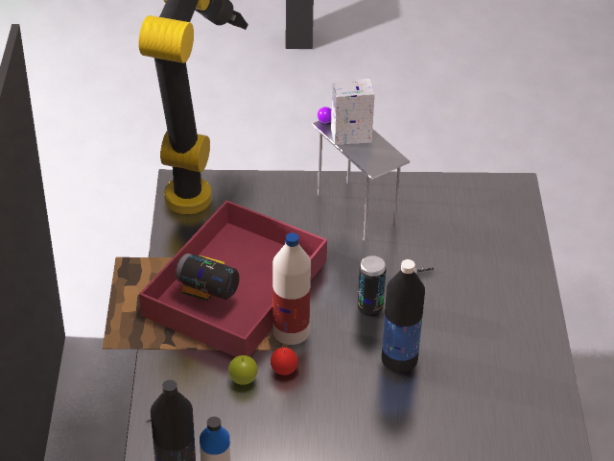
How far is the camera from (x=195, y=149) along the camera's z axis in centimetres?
355.7

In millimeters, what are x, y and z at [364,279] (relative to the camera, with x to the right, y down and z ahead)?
(138, 117, 3340)

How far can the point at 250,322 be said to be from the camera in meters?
3.386

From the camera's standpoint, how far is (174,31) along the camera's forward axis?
3234mm

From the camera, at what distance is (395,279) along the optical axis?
10.266 ft

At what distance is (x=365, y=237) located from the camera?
3.610 meters

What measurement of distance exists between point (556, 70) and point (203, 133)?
1405 mm

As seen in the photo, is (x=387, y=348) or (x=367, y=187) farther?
(x=367, y=187)

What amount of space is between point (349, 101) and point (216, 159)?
1.544 m

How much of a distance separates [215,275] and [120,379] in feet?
3.126

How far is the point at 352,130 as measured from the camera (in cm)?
350.9

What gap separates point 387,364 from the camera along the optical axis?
328.3 cm

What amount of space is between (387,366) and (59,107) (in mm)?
2297

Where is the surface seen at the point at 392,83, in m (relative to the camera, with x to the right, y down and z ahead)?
(0.327, -0.562, 5.285)

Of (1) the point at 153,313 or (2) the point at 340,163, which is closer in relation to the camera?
(1) the point at 153,313

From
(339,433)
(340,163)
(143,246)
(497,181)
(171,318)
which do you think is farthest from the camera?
(340,163)

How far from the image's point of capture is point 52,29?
18.096 ft
